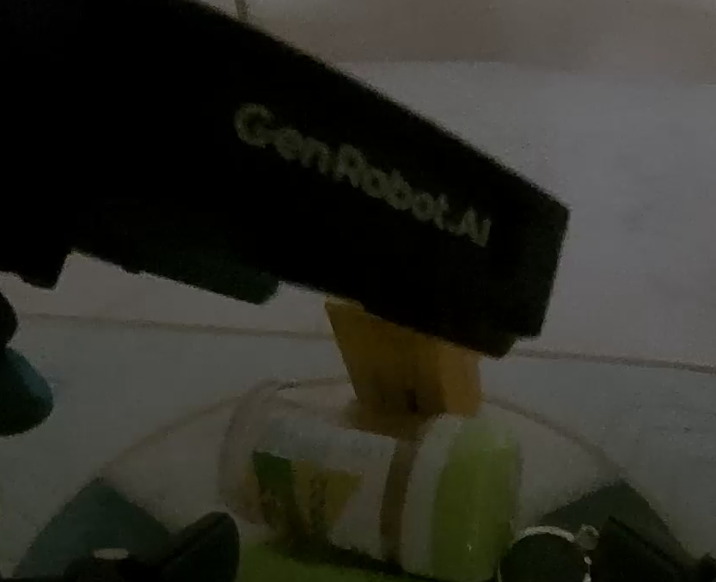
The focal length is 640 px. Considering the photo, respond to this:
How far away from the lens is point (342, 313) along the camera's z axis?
0.17 m

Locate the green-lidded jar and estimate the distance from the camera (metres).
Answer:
(376,487), 0.160 metres

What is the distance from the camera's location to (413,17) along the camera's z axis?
108.1 centimetres

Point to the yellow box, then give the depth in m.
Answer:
(410,380), 0.180 m

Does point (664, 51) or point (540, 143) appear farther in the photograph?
point (664, 51)

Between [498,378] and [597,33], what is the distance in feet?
3.18

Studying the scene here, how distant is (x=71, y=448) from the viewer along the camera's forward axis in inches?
9.61

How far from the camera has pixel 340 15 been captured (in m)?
1.11

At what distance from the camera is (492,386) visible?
23.1cm

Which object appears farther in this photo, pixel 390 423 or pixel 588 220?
pixel 588 220

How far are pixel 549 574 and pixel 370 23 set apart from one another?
1102mm

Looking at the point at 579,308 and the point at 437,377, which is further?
the point at 579,308

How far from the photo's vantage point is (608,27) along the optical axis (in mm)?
982

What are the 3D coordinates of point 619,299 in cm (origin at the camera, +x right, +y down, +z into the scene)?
(11.0, 0.2, 25.6)

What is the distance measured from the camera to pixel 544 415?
0.22 m

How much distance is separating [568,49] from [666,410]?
38.73 inches

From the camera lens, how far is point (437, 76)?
0.46 meters

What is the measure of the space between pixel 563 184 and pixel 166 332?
8.49 inches

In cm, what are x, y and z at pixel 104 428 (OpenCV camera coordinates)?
(-10.7, 5.4, 25.0)
